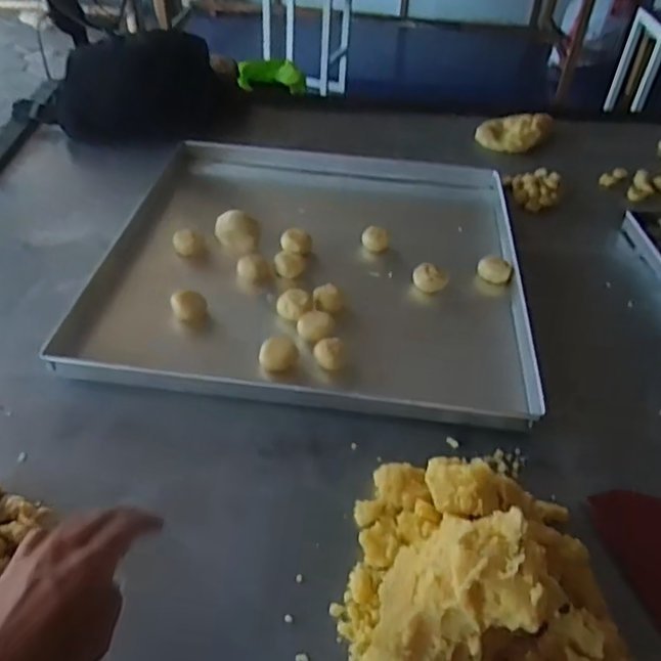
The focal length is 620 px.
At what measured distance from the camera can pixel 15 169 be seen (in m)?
0.944

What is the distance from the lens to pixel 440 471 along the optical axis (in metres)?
0.518

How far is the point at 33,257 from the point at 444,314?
525mm

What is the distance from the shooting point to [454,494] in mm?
507

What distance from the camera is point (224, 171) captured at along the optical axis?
953mm

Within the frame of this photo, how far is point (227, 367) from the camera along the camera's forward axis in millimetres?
699

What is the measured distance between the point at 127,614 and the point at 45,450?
0.183 metres

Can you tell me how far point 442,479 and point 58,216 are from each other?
643 millimetres

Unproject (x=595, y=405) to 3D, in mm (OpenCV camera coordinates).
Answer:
(276, 79, 644)

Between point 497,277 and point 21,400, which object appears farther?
point 497,277

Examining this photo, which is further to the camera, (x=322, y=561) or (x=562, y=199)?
(x=562, y=199)

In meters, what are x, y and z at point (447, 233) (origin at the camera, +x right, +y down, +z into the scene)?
(0.167, -0.138, 0.877)

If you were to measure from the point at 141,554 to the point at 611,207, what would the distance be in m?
0.834

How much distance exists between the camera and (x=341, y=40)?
2.609 m

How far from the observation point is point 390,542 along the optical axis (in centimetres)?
51.1

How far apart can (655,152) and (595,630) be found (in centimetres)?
88.5

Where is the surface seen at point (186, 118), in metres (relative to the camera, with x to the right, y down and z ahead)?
(-0.246, -0.363, 1.053)

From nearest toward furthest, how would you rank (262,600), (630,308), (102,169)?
(262,600) < (630,308) < (102,169)

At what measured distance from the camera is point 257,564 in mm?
514

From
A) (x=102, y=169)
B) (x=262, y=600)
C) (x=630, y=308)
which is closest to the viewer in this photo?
(x=262, y=600)

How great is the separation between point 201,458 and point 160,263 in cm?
31.3

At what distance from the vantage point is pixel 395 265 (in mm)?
818
